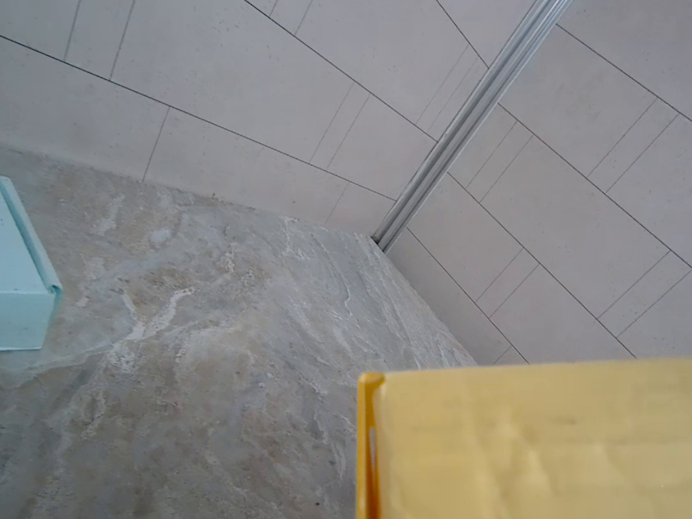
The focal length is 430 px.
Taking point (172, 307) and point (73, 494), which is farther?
point (172, 307)

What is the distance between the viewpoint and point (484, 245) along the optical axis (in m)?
0.774

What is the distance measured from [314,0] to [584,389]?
55.2 centimetres

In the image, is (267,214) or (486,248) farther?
(486,248)

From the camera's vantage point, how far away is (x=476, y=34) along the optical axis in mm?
710

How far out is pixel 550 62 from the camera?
2.426 ft

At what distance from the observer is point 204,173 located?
22.89 inches

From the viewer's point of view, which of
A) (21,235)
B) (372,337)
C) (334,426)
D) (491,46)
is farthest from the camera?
(491,46)

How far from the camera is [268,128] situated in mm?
597

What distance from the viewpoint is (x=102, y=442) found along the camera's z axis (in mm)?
248

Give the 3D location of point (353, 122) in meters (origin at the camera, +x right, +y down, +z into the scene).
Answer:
(0.013, -0.181, 0.676)

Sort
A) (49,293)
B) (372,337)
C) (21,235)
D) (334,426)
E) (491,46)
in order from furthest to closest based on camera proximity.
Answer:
(491,46) → (372,337) → (334,426) → (21,235) → (49,293)

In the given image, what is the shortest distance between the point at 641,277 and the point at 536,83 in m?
0.345

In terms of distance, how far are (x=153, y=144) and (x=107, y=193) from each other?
9.9cm

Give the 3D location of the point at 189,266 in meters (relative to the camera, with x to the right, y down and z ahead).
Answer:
(-0.147, 0.010, 0.429)

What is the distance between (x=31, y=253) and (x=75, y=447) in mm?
112

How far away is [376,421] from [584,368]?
3.4cm

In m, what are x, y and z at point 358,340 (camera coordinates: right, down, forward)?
(0.015, 0.093, 0.506)

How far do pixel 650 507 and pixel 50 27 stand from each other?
1.660 feet

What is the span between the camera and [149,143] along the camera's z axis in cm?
52.0

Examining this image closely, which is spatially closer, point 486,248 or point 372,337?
point 372,337

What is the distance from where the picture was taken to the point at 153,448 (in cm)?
26.2

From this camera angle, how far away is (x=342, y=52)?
1.951 ft
